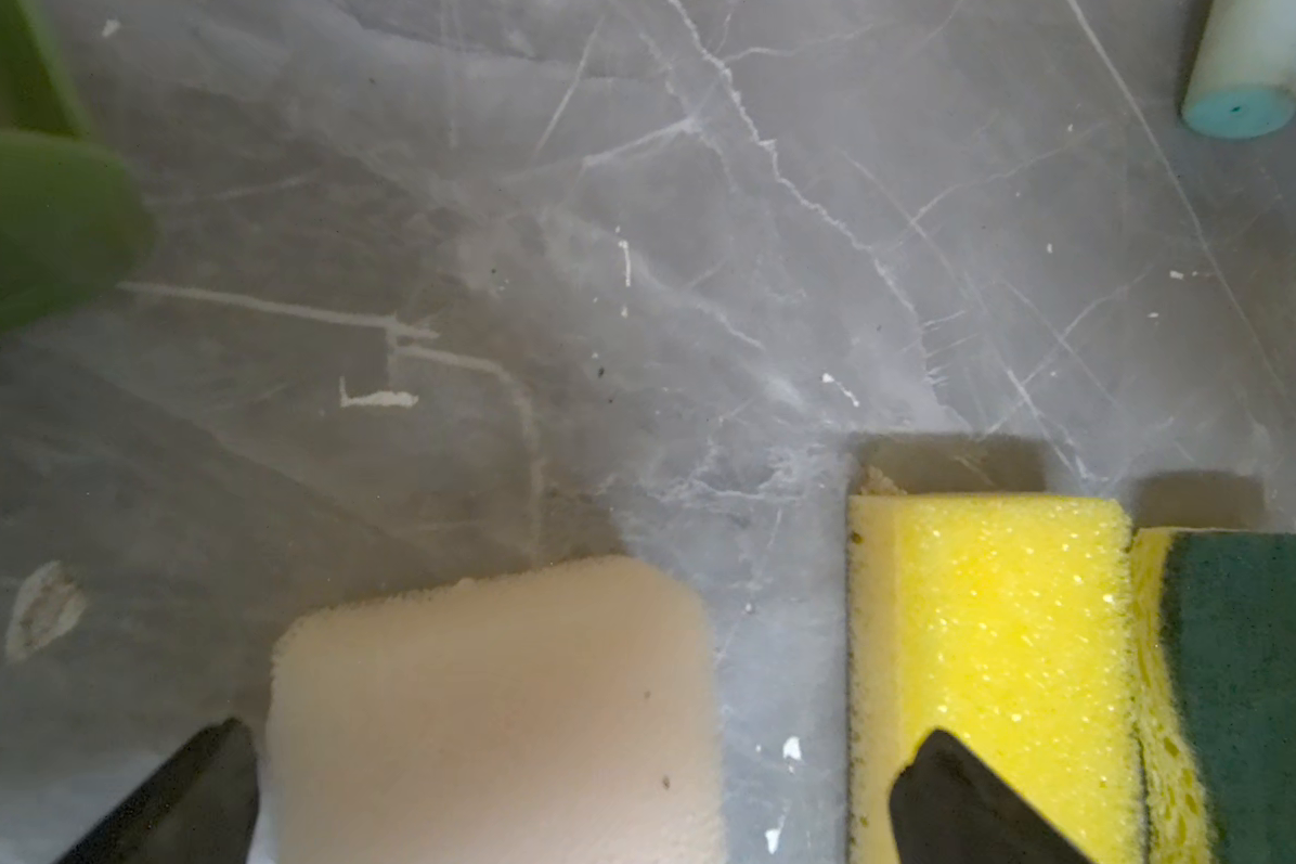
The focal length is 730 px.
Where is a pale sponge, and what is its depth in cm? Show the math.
Location: (495, 750)
Endpoints: (274, 820), (720, 789)
Apparent span = sqrt((720 - 274)^2 + (820 - 789)^2) = 447 px
Actual span ≈ 7.2 cm
Depth = focal length * actual span / apparent span = 730 * 7.2 / 447 = 11.8 cm
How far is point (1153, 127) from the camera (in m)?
0.223
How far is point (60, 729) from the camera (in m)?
0.110
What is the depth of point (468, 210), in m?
0.138
